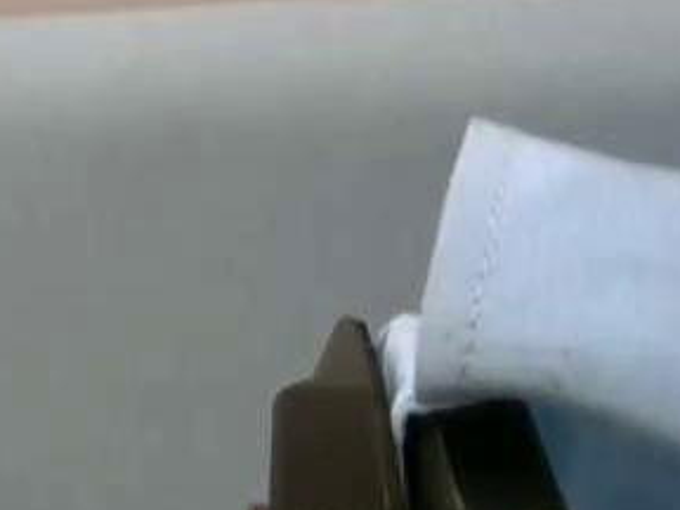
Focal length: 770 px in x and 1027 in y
### Check: the point at (445, 62) nearer than 31 centimetres to camera? (yes/no)
no

### Report the depth value at the point at (678, 449). A rough figure will do.
11 centimetres

### Please determine how far apart the point at (86, 95) and the point at (232, 109) are. A rough figure will do.
10 centimetres

### Is the point at (433, 161) nearer than 20 centimetres to the camera or not? (yes/no)
no

